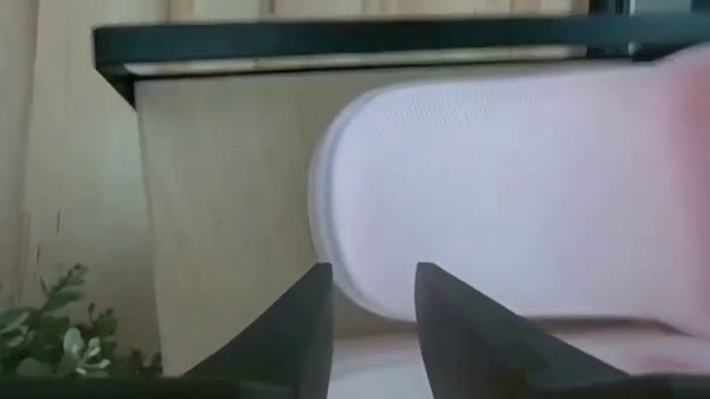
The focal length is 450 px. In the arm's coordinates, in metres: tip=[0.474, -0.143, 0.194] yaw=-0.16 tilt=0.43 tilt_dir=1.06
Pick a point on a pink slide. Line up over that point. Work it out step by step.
Pink slide: pixel (582, 185)
Spot straight below the gripper: (362, 267)
Offset right in the image ≈ 0.073 m
Offset up in the image ≈ 0.024 m
Image right, in the arm's axes = (cos(yaw), sin(yaw)) = (cos(-0.16), sin(-0.16)) = (0.987, -0.159)
Image up, in the arm's axes = (-sin(yaw), cos(yaw)) = (0.159, 0.987)
Move = offset right × image right + offset up × image up = 0.073 × (0.987, -0.159) + 0.024 × (0.159, 0.987) = (0.076, 0.012) m
Goal = tip + move = (0.474, -0.143) + (0.076, 0.012) = (0.550, -0.131) m
Distance to move = √(0.076² + 0.012²) = 0.077 m
Already lined up (within 0.02 m)? 0.077 ≥ 0.02, so no
